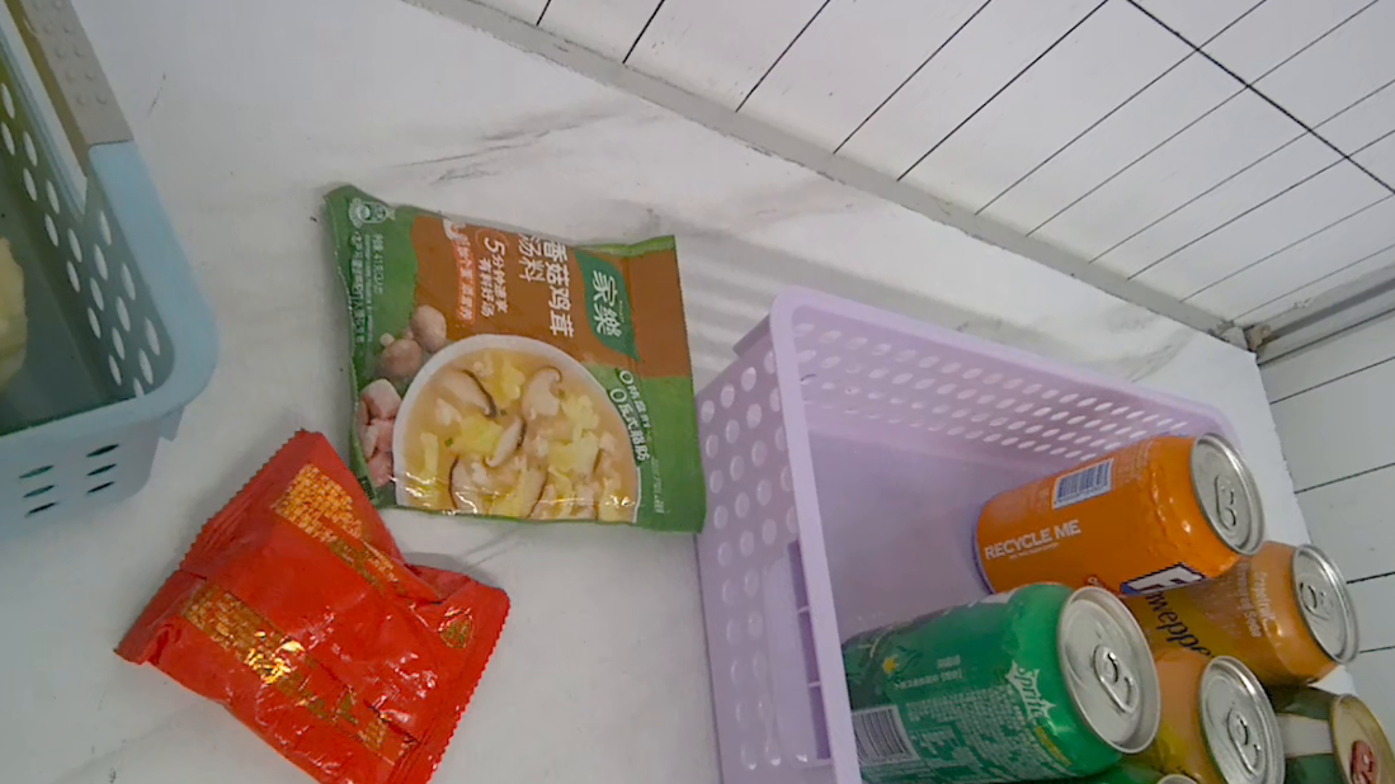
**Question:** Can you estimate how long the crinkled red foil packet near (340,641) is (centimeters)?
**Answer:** My estimate is 9.7 cm.

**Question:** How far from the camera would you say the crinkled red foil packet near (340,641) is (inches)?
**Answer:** Its depth is about 10.3 in.

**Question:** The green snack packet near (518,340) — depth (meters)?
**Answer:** It's 0.336 m away.

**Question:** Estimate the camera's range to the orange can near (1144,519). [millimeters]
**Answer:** That's 376 mm.

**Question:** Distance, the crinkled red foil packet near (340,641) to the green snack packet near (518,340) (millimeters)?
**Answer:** Somewhere around 133 mm.

